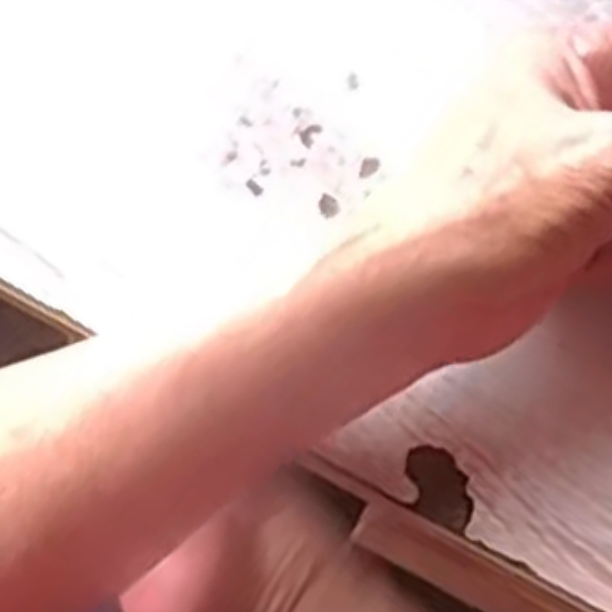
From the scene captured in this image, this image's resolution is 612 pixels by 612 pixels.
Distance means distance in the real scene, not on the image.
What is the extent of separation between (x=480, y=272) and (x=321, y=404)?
0.192 feet

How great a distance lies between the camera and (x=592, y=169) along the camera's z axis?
32.5cm

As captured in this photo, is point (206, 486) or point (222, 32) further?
point (222, 32)

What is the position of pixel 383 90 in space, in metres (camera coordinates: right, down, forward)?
(0.028, -0.076, 0.422)

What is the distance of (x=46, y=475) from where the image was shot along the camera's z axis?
0.33 m

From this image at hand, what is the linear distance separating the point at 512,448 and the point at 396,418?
0.04 meters

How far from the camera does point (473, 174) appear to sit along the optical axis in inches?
12.89

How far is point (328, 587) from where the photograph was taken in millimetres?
556

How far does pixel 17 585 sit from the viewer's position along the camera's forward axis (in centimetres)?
33.4

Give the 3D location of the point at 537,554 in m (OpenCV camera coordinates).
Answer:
(0.071, 0.076, 0.390)

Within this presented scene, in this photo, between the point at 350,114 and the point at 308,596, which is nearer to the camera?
the point at 350,114

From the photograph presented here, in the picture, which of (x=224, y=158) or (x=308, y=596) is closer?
(x=224, y=158)

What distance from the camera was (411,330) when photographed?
337mm

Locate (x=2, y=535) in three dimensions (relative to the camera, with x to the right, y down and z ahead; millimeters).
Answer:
(-82, 62, 327)

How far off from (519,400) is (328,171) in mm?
98

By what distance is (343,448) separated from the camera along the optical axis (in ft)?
1.27

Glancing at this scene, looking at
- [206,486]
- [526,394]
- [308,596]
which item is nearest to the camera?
[206,486]

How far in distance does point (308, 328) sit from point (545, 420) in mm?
105

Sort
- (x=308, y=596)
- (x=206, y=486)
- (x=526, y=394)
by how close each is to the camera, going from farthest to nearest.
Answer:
(x=308, y=596)
(x=526, y=394)
(x=206, y=486)

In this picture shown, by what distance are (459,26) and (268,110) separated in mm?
77

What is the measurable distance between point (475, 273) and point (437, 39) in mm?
132

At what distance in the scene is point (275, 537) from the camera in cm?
55.1

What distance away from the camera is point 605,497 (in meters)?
0.40
